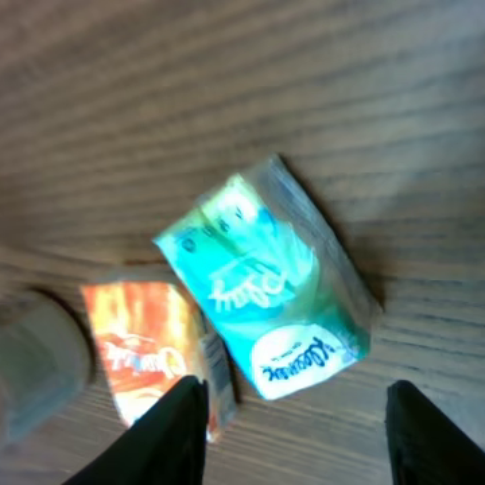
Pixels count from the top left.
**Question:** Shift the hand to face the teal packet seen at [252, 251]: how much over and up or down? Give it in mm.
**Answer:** Left: 17mm, up: 11mm.

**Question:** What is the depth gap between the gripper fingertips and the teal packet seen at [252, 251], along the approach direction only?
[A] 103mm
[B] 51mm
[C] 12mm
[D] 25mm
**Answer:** [B] 51mm

